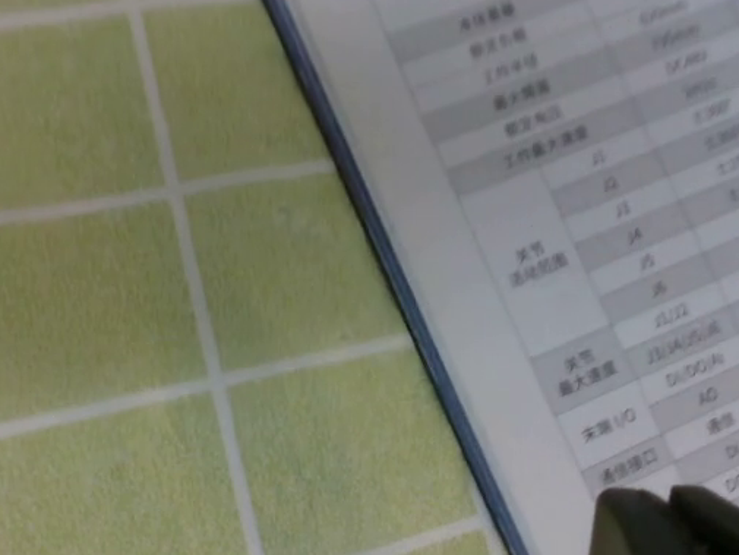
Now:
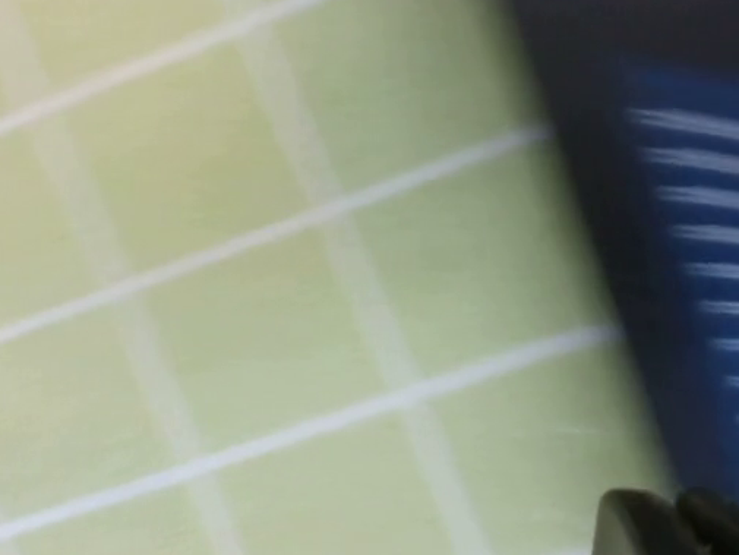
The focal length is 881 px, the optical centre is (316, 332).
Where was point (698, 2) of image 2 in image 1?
out of view
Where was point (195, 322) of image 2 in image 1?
out of view
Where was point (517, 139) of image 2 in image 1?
out of view
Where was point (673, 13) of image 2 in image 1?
out of view
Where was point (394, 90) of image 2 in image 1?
out of view
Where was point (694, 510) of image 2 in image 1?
on the gripper
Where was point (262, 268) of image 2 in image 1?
out of view
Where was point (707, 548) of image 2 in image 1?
on the gripper
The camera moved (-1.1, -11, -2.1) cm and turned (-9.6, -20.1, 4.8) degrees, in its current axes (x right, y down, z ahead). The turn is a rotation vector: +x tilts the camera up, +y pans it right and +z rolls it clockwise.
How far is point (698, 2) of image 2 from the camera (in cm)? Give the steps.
Match in image 1: out of view, so can't triangulate
Estimated depth ≈ 18.5 cm
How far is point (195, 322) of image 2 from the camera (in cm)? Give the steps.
Match in image 1: out of view, so can't triangulate
Estimated depth ≈ 20.4 cm
